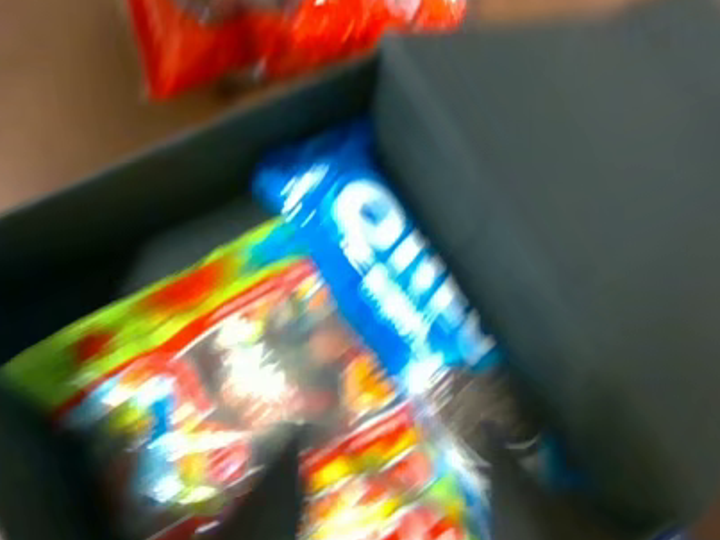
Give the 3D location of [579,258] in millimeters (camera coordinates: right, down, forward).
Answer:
(83, -4, 214)

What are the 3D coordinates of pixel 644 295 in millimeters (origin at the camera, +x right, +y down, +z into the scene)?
(113, 10, 225)

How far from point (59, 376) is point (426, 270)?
0.146m

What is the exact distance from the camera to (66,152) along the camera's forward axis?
27.6 centimetres

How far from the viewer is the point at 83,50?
288mm

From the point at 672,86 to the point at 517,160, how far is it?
0.526ft

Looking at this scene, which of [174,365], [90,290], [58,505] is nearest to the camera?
[58,505]

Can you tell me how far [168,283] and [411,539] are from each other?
13.9 cm

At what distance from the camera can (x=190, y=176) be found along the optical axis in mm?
230

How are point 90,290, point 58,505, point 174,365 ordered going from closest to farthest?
point 58,505, point 174,365, point 90,290

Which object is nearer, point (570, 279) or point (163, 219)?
point (570, 279)

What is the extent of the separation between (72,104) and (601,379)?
26.3cm

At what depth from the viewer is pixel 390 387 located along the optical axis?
0.243m

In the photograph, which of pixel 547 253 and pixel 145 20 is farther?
pixel 145 20

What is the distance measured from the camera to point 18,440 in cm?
20.2

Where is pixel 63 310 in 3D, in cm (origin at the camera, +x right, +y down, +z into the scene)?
(-12.6, 1.7, 25.3)

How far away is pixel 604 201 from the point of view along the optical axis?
0.237 meters

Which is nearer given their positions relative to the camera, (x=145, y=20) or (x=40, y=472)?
(x=40, y=472)

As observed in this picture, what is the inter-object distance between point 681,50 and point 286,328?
0.898ft

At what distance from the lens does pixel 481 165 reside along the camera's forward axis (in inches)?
8.19

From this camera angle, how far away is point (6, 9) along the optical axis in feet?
0.948

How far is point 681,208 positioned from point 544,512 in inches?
9.73

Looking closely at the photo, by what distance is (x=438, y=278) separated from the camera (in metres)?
0.232
